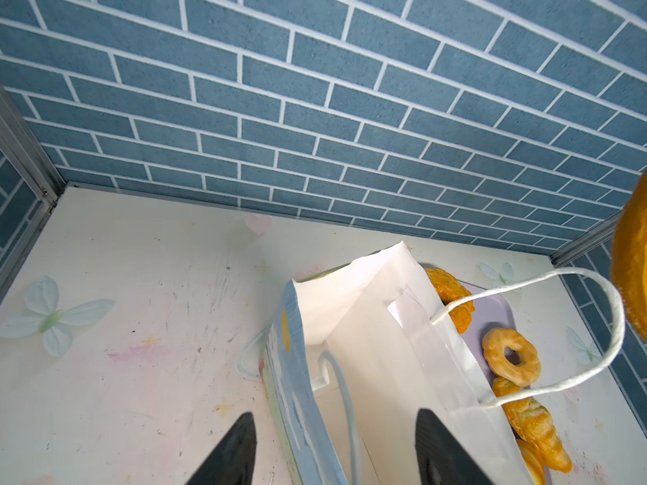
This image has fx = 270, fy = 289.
Estimate the distance between the camera and pixel (62, 249).
[A] 75.3 centimetres [B] 43.9 centimetres [C] 129.0 centimetres
-> B
What distance separates pixel (560, 409) from the camera?
[A] 33.7 centimetres [B] 49.3 centimetres [C] 105.6 centimetres [D] 72.1 centimetres
-> B
Order pixel (463, 172) and pixel (97, 123) by distance to the camera: which is closest?
[A] pixel (463, 172) [B] pixel (97, 123)
-> B
